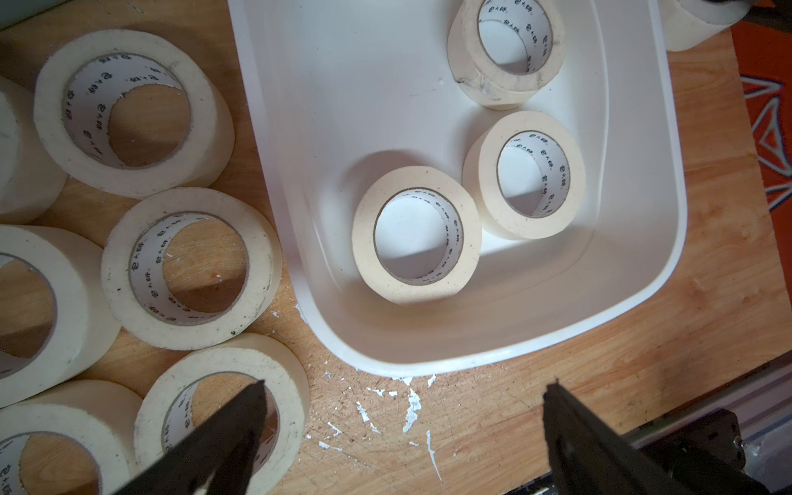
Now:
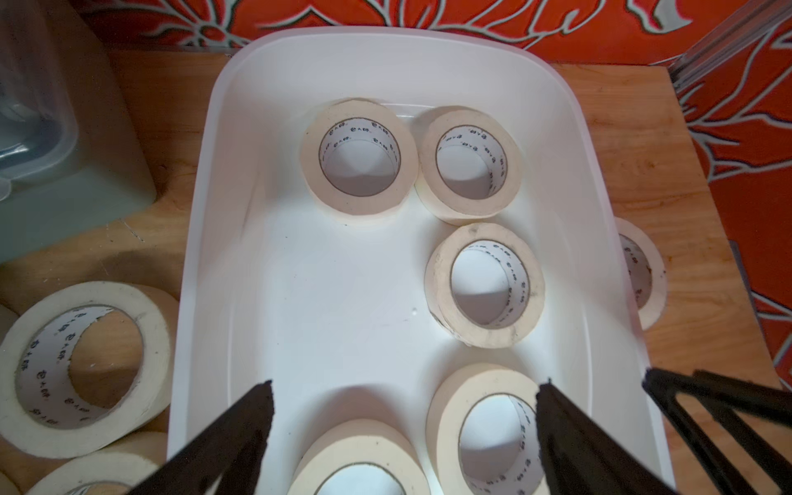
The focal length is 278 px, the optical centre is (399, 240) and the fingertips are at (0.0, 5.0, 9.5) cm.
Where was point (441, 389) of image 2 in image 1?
[473, 144]
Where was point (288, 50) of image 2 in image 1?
out of view
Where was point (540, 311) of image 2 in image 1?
[563, 59]
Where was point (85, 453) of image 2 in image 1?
[161, 189]
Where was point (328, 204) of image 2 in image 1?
out of view
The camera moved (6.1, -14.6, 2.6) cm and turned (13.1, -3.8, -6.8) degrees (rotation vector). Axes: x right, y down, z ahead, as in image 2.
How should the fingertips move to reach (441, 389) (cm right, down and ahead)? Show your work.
In image 1: (473, 144)
Lens distortion: small, but non-square pixels can throw off triangulation
Depth ≈ 26.1 cm
Right of the camera ≈ 4.0 cm
Down from the camera ≈ 13.1 cm
Offset = (right, down, depth) - fingertips = (4.0, 13.1, 26.1) - (0.0, 5.0, 9.5) = (4.0, 8.1, 16.6) cm
Is that point where the fingertips would close? no
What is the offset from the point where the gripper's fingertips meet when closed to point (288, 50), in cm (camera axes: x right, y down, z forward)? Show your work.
In image 1: out of view, so can't triangulate
Depth ≈ 23.9 cm
Right of the camera ≈ -9.6 cm
Down from the camera ≈ -15.3 cm
Offset = (right, down, depth) - fingertips = (-9.6, -15.3, 23.9) - (0.0, 5.0, 9.5) = (-9.6, -20.3, 14.4) cm
Is that point where the fingertips would close? no
